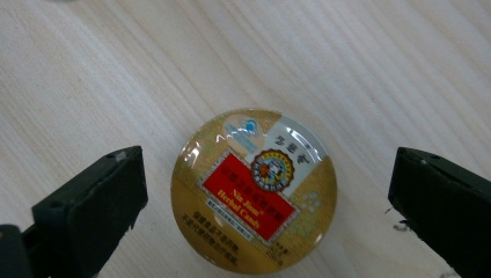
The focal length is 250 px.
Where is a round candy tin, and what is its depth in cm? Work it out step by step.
Location: (253, 189)
Opposite edges: (196, 133), (312, 250)
Size in the image = sqrt((312 - 196)^2 + (250 - 133)^2) = 165 px
Real size: about 6.7 cm
Depth = focal length * real size / size in the image = 250 * 6.7 / 165 = 10.2 cm
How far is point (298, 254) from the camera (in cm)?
10.2
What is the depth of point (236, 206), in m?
0.10
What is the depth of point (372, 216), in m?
0.13
